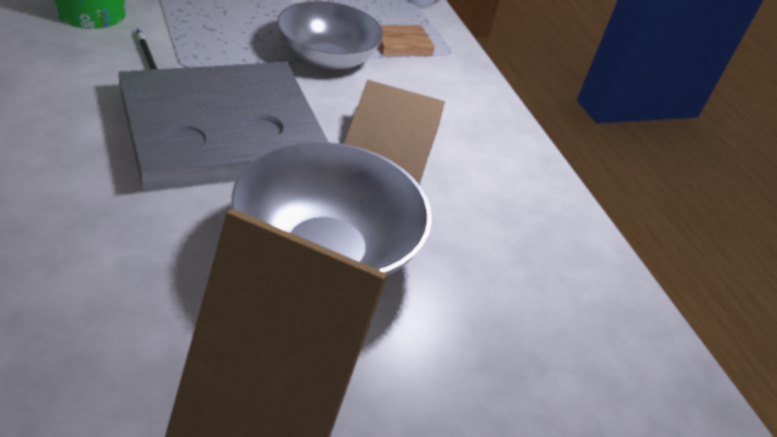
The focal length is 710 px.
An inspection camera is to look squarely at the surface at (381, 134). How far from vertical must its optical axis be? 27 degrees.
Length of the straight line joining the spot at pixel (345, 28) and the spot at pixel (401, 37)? 0.08m.
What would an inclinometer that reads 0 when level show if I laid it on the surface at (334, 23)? 52 degrees.
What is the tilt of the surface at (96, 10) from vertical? 2 degrees.
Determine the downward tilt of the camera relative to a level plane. 42 degrees.
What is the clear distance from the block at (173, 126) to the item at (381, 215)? 0.03m.
